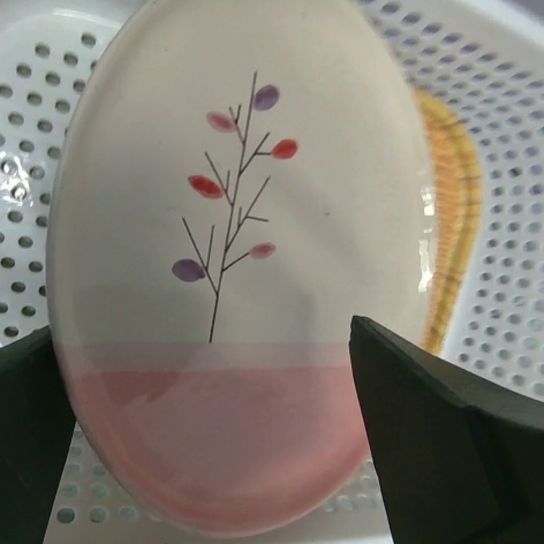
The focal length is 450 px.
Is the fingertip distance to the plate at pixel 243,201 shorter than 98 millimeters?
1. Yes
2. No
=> 1. Yes
